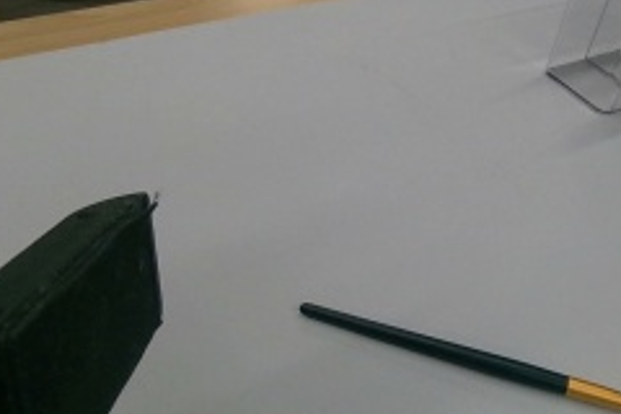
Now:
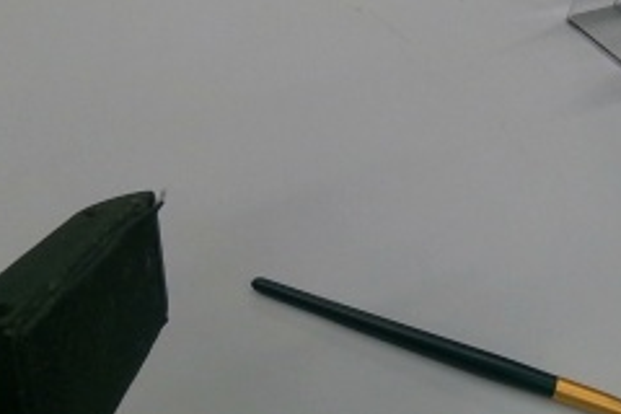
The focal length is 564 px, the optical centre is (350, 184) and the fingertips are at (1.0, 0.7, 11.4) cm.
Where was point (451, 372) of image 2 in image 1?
[470, 374]
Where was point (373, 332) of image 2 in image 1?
[393, 341]
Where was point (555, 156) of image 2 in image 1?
[546, 190]
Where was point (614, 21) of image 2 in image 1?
[587, 73]
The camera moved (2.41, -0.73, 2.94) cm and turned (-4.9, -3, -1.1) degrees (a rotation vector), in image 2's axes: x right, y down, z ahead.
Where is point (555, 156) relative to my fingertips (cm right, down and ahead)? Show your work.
In image 1: (546, 190)
Lens distortion: small
Without the rotation = (546, 190) rotated by (4.9, 3, 1.1) degrees = (581, 145)
Shift in x = 581 − 555 = 26 px
Pixels from centre = 581 − 350 = 231 px
Depth = (focal length × move right − pixels from centre × move ahead) / shift = (564 × 2.41 − 231 × 2.94) / 26 = (1359.24 − 679.14) / 26 = 680.1 / 26 = 26.2 cm
Right of the camera = (x − centre x) × depth / focal length = (555 − 350) × 26.2 / 564 = 9.5 cm
Down from the camera = (y − centre y) × depth / focal length = (156 − 184) × 26.2 / 564 = -1.3 cm
Offset = (right, down, depth) − fingertips = (9.5, -1.3, 26.2) − (1.0, 0.7, 11.4) = (8.5, -2.0, 14.8) cm
Between the fingers? no
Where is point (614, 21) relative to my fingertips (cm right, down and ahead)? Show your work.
In image 1: (587, 73)
Lens distortion: small
Without the rotation = (587, 73) rotated by (4.9, 3, 1.1) degrees = (631, 24)
Shift in x = 631 − 614 = 17 px
Pixels from centre = 631 − 350 = 281 px
Depth = (focal length × move right − pixels from centre × move ahead) / shift = (564 × 2.41 − 281 × 2.94) / 17 = (1359.24 − 826.14) / 17 = 533.1 / 17 = 31.4 cm
Right of the camera ≈ 14.9 cm
Down from the camera ≈ -9.1 cm
Offset = (right, down, depth) − fingertips = (14.9, -9.1, 31.4) − (1.0, 0.7, 11.4) = (13.9, -9.8, 20.0) cm
Between the fingers? no
